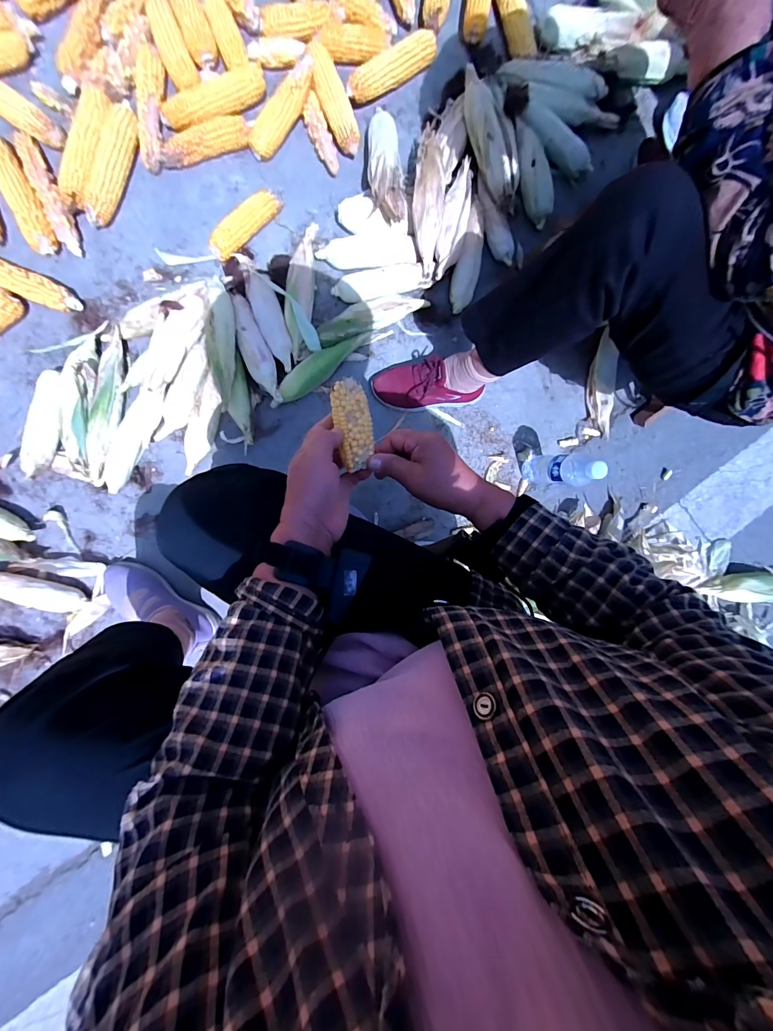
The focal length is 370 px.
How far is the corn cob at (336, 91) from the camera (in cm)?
71.3
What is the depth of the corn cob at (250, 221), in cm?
72.5
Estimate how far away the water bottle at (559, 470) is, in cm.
72.8
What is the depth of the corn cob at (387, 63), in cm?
72.3
